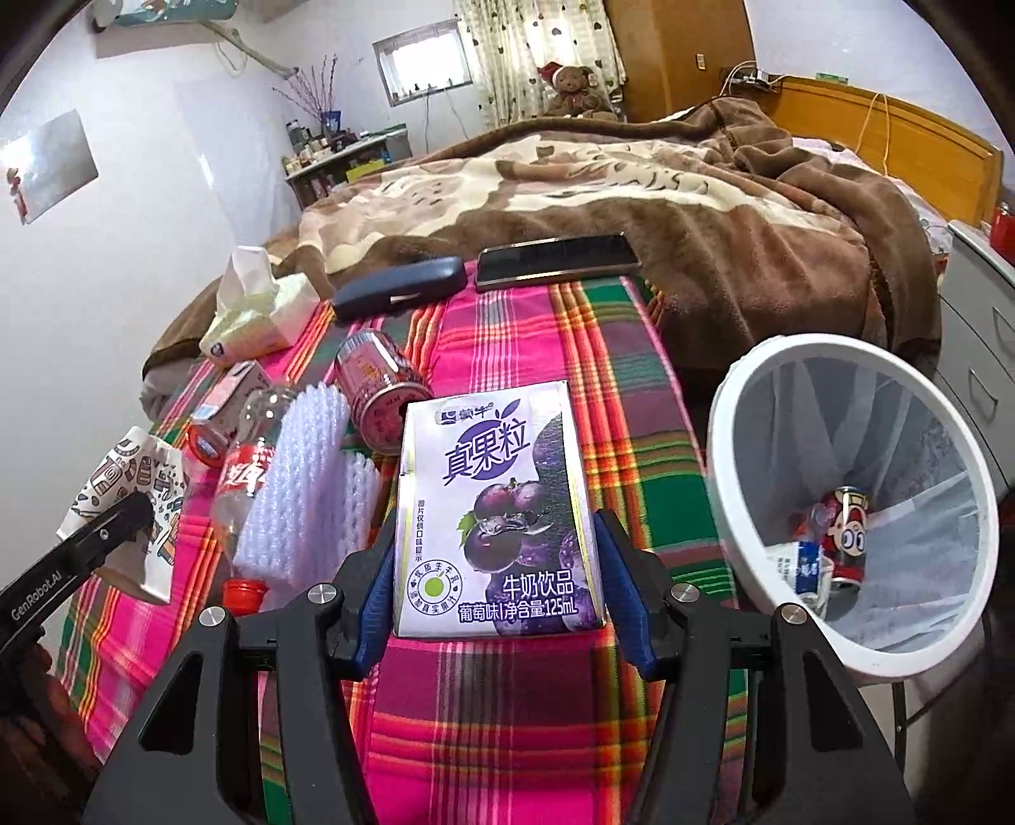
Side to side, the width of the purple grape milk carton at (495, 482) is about 4.8 cm.
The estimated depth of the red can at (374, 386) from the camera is 20.4 cm.
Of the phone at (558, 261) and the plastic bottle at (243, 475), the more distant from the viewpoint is the phone.
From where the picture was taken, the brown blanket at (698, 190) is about 53.4 cm away.
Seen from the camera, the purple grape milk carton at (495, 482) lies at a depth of 9.8 cm.
